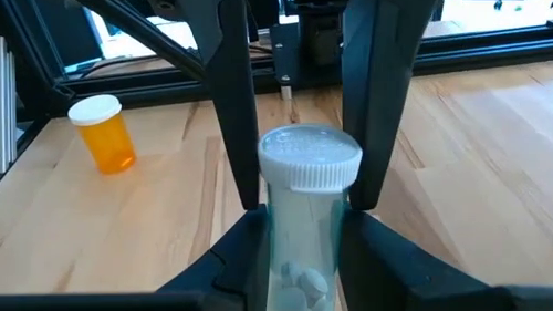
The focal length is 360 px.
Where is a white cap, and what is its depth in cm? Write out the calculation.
Pixel: (309, 152)
Edges: (259, 158), (361, 158)
Apparent span = 361 - 259 = 102 px
Real span ≈ 2.5 cm
Depth = focal length · real span / apparent span = 360 · 2.5 / 102 = 8.8 cm
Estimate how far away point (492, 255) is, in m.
0.24
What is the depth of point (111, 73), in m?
0.54
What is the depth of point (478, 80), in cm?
42.6
